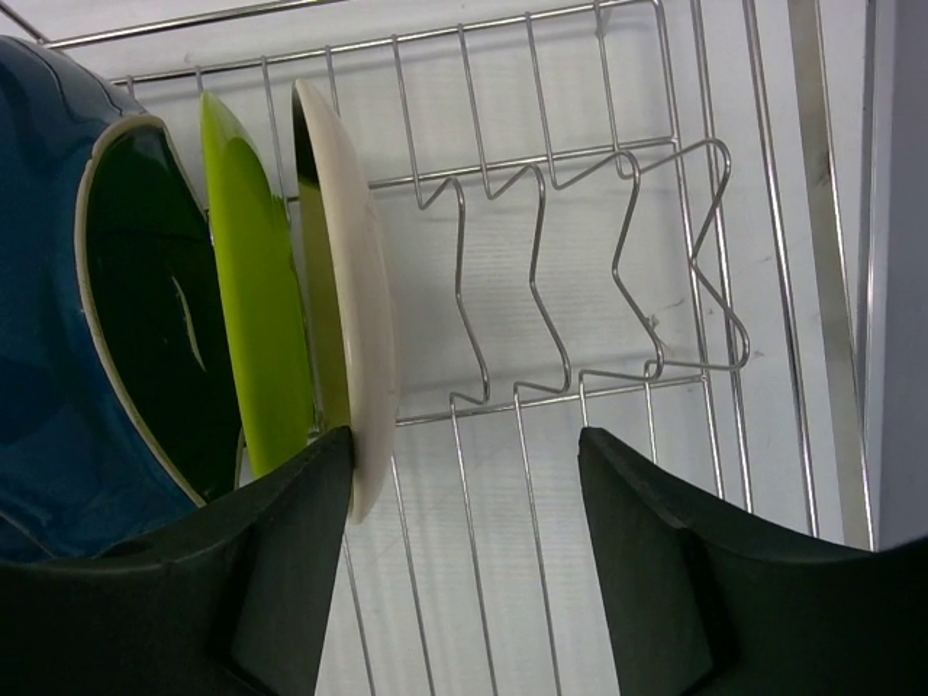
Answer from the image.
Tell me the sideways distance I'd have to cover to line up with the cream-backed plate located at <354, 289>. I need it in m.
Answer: 0.027 m to the left
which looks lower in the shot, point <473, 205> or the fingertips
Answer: the fingertips
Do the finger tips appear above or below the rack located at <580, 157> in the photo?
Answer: below
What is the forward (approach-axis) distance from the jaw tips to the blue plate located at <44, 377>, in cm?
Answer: 1.6 cm
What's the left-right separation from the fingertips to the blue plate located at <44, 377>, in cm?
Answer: 11.4 cm to the left
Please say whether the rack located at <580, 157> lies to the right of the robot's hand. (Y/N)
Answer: Y
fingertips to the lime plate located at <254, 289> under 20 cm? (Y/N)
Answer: Y
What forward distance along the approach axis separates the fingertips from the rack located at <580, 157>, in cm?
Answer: 17.1 cm
